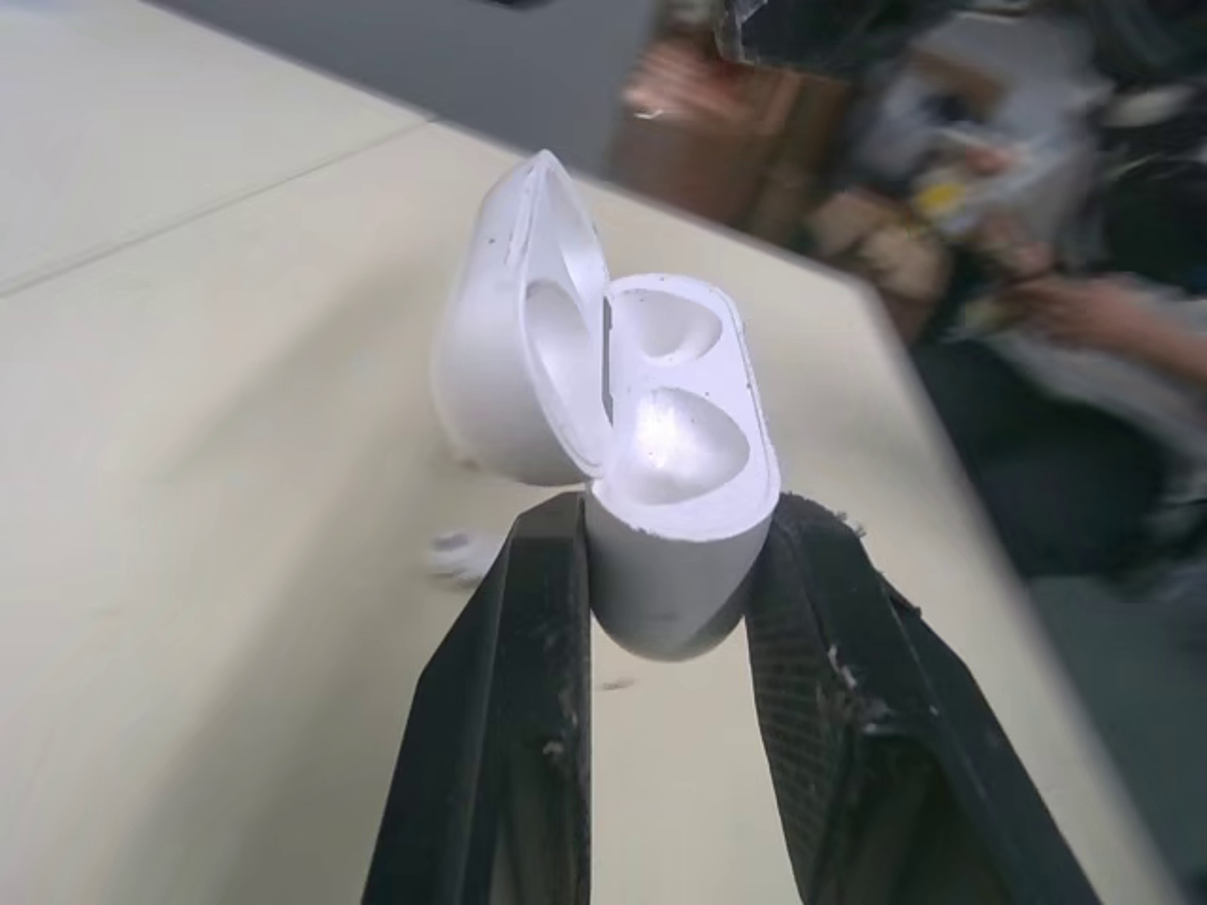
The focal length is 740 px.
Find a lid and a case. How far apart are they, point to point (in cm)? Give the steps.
Lid: pixel (517, 368), depth ≈ 6.7 cm
Case: pixel (693, 489), depth ≈ 7.9 cm
Offset in the image plane ≈ 2.1 cm
Depth offset = 7.9 − 6.7 = 1.2 cm
Total distance = √(offset in the image plane² + depth offset²) = √(2.1² + 1.2²) = 2.4 cm
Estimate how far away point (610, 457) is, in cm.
8.1
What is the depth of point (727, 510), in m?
0.076
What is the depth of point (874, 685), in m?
0.061
